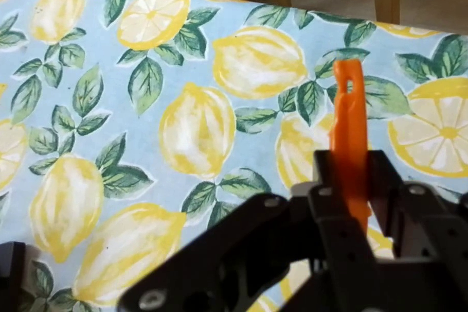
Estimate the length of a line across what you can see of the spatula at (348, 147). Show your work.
True size ≈ 1.6 cm
Edges: (330, 148), (367, 147)
Size in the image = √((367 − 330)² + (148 − 147)²) = 37 px
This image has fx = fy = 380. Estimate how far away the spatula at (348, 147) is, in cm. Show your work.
Depth = focal length × true size ÷ size in the image = 380 × 1.6 ÷ 37 = 16.4 cm
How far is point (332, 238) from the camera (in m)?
0.095
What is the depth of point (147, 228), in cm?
28.5
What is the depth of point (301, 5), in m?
1.303
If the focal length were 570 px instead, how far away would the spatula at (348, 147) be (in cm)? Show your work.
Depth = focal length × true size ÷ size in the image = 570 × 1.6 ÷ 37 = 24.6 cm
